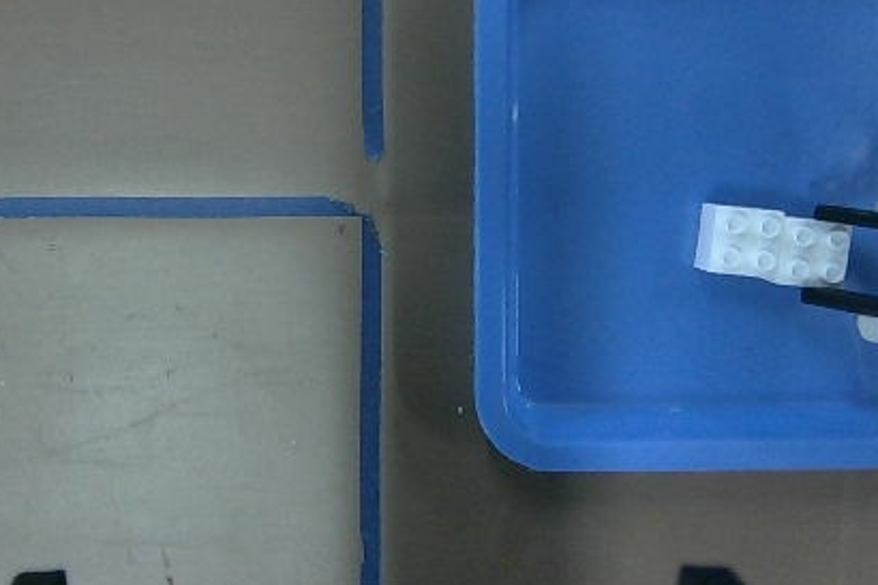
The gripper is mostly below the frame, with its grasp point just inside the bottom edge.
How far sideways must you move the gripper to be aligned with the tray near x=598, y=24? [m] right by 0.128
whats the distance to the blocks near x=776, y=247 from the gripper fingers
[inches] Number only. 14.8
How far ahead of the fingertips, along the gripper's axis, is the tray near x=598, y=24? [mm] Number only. 335
